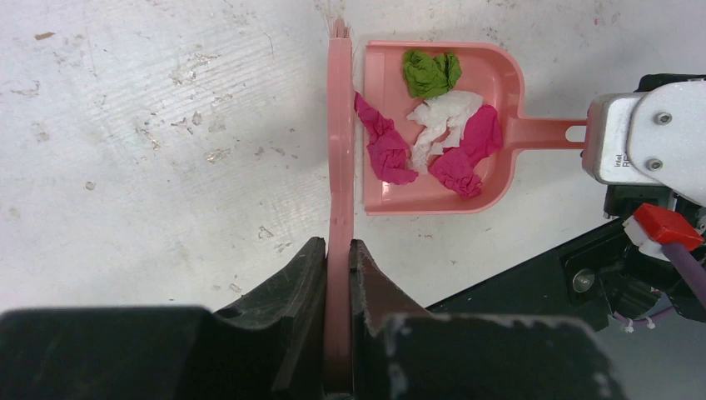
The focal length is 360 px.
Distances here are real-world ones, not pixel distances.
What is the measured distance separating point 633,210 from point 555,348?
179mm

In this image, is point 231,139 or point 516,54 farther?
point 516,54

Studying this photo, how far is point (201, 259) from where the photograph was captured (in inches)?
12.57

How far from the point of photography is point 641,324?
457mm

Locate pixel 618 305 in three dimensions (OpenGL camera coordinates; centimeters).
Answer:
(33.4, -12.6, -44.4)

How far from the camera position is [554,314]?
0.427m

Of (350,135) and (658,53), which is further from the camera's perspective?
(658,53)

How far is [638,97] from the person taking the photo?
0.156 metres

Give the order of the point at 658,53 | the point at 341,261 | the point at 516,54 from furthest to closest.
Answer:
the point at 658,53 > the point at 516,54 > the point at 341,261

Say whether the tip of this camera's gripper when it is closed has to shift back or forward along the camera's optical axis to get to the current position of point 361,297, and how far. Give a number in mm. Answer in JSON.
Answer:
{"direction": "back", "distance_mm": 65}

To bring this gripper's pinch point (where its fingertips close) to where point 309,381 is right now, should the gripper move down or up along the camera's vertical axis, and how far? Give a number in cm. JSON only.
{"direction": "down", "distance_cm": 2.7}

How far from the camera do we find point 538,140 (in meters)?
0.292

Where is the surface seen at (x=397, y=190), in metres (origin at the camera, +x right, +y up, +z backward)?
(0.042, 0.013, -0.327)

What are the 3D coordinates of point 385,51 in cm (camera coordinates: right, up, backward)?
(2.8, 12.5, -29.3)

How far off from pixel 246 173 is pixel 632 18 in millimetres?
400

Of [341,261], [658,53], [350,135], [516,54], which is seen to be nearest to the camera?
[341,261]

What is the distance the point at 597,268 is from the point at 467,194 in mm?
219

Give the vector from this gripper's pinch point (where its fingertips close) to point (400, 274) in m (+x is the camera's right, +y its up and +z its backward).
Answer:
(0.055, -0.054, -0.219)

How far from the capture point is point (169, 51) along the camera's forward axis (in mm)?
272

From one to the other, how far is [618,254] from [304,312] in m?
0.466

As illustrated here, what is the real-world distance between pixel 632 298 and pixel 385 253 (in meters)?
0.337

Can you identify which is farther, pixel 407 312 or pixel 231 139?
pixel 231 139

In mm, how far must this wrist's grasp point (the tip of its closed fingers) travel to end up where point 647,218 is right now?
131

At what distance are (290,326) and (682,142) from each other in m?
0.180

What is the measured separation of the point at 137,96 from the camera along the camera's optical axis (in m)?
0.275

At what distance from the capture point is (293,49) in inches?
11.45

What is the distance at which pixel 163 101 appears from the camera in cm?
28.0
